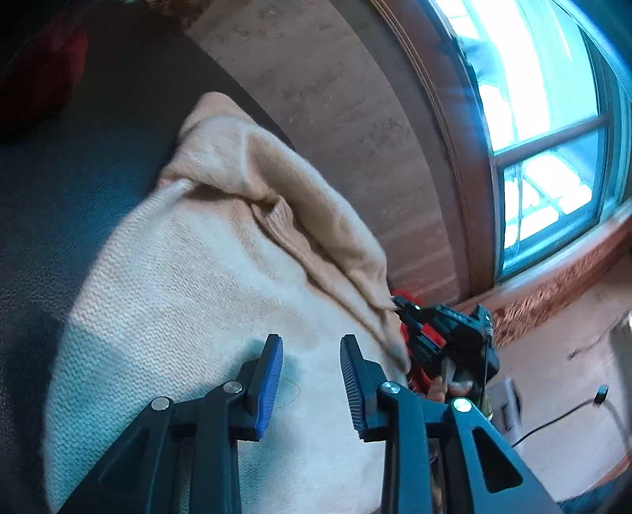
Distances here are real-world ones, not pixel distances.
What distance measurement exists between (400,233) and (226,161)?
64.3cm

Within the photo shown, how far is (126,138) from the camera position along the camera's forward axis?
115mm

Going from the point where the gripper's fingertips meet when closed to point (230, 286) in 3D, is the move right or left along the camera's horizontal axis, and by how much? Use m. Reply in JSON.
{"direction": "left", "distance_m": 0.044}

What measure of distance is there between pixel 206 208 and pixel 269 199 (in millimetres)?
57

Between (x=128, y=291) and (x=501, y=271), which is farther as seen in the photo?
(x=501, y=271)

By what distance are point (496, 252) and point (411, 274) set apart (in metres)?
0.39

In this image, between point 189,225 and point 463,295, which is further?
point 463,295

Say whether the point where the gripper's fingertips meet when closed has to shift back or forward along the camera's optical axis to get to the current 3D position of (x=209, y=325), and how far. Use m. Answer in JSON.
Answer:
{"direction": "back", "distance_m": 0.024}

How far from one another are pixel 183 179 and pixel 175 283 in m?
0.06

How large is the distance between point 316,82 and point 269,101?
0.10m

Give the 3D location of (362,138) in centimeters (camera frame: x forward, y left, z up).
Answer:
(47.5, -11.3, 29.8)

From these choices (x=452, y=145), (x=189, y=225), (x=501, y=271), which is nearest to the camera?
(x=189, y=225)

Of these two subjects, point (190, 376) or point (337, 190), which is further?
point (337, 190)

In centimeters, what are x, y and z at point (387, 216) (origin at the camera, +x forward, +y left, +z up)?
(64.3, -21.1, 15.5)

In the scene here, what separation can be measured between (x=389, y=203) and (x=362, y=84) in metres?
0.32

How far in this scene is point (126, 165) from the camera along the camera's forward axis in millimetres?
112

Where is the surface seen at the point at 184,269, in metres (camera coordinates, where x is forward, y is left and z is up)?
(0.105, 0.061, 0.001)

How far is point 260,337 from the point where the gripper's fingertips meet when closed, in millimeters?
29

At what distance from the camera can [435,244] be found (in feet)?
2.38

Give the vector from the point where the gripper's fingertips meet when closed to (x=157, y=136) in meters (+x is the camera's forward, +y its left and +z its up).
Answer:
(0.011, 0.124, 0.143)

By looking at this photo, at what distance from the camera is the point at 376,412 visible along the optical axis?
0.234 feet

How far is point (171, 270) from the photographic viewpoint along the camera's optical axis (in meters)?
0.10

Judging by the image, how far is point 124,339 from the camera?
0.07 metres

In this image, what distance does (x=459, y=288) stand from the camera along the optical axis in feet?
3.00

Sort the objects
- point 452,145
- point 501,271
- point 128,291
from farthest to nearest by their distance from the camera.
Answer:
1. point 501,271
2. point 452,145
3. point 128,291

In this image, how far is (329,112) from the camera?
1.402 feet

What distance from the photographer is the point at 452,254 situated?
0.76 metres
